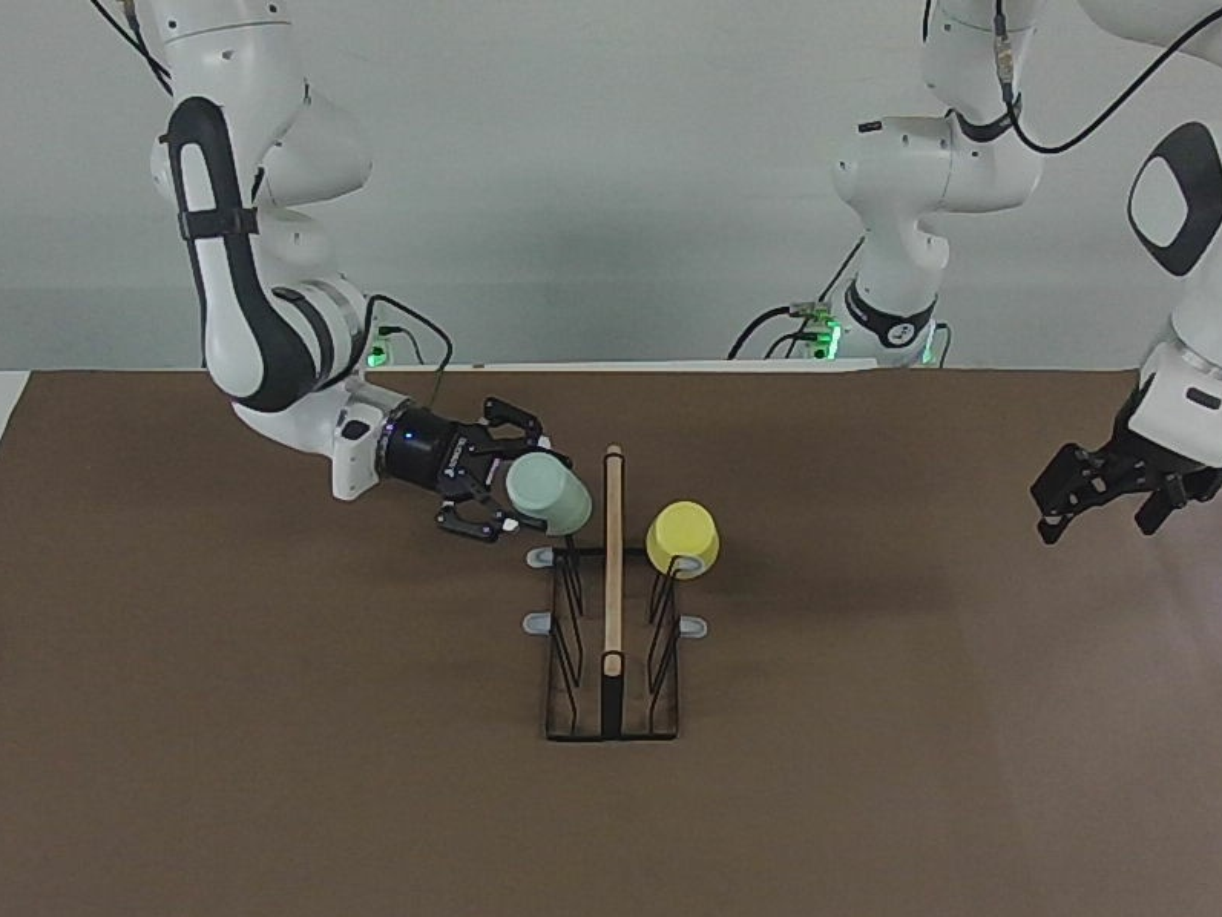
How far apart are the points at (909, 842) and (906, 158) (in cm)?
77.2
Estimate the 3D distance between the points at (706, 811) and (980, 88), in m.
0.823
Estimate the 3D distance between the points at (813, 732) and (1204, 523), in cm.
57.1
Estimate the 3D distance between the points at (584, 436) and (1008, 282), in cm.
121.7
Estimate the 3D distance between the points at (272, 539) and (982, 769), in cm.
80.3
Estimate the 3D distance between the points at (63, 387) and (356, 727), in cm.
64.6
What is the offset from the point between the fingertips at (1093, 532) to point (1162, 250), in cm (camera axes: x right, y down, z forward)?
-4.3, -18.6, -17.3
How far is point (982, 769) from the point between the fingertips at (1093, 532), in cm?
26.5
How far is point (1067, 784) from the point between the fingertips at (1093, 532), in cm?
27.1
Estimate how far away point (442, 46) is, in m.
1.500
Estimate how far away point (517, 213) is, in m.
1.762
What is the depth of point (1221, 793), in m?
0.922
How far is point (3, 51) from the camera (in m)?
1.476
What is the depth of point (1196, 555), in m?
1.089
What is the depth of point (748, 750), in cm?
94.1
